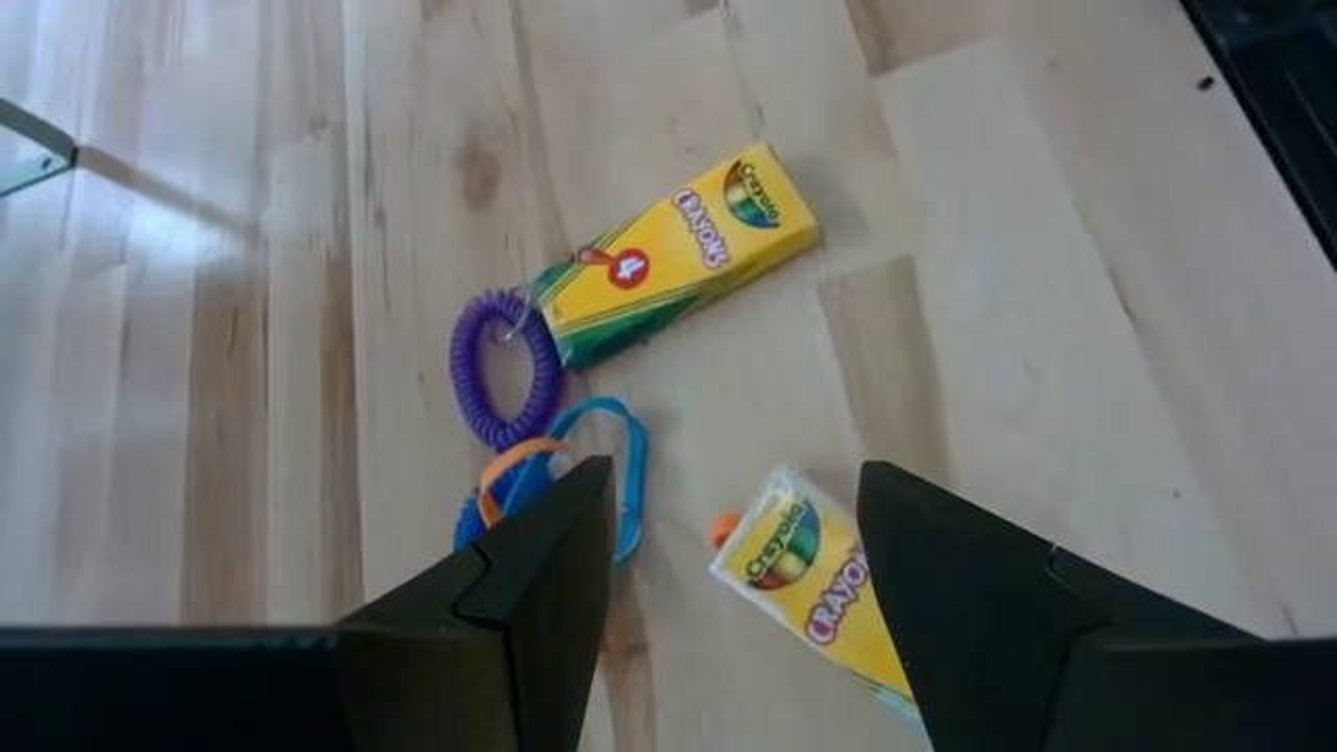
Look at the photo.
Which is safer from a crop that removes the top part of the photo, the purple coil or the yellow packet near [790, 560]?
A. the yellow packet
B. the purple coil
A. the yellow packet
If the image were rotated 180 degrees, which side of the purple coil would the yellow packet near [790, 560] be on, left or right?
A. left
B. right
A. left
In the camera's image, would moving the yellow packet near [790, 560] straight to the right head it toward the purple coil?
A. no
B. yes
A. no
